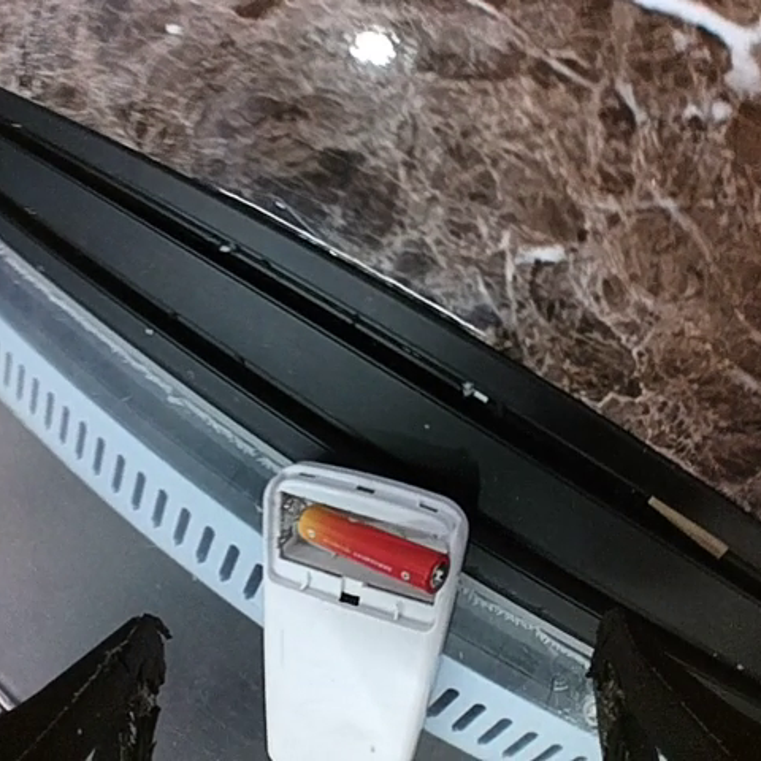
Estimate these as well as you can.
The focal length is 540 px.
As for the red battery and the slotted ledge, the farther away is the slotted ledge.
The real-world width of the red battery is close to 0.4 inches.
distance from the red battery seen at (373, 547) to the slotted ledge seen at (124, 460) is roughly 4.2 inches
